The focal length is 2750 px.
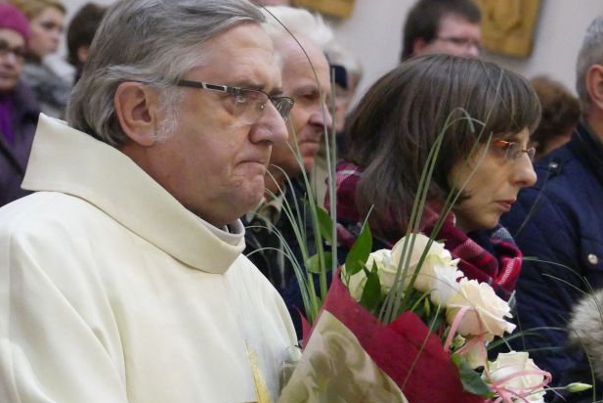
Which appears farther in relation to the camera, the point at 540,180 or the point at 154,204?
the point at 540,180

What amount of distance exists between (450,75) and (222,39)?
5.11 feet

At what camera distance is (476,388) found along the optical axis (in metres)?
5.14

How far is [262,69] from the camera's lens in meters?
5.81

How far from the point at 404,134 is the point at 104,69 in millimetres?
1492

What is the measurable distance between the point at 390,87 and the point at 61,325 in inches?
102

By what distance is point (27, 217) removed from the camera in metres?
5.08

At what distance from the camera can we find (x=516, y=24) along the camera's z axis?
17.5 meters

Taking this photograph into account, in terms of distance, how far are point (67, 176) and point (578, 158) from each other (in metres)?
3.52

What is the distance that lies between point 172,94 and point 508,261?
6.54 ft

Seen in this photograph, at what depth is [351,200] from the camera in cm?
707

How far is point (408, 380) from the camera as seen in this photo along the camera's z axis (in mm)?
5117

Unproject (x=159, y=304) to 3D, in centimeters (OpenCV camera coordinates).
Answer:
(-28, 20, 534)

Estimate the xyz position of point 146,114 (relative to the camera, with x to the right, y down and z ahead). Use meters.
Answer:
(-0.32, -0.18, 5.71)

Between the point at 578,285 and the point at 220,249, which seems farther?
the point at 578,285

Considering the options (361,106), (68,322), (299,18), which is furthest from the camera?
(299,18)

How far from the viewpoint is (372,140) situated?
7.33 m

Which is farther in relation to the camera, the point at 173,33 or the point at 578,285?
the point at 578,285

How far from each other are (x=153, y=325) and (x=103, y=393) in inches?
16.7

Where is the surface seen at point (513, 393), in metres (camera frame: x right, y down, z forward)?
(0.41, 0.37, 5.36)

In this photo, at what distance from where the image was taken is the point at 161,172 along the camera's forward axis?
5652 mm

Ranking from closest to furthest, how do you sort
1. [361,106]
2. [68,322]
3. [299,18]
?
[68,322]
[361,106]
[299,18]

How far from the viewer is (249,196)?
5.68m
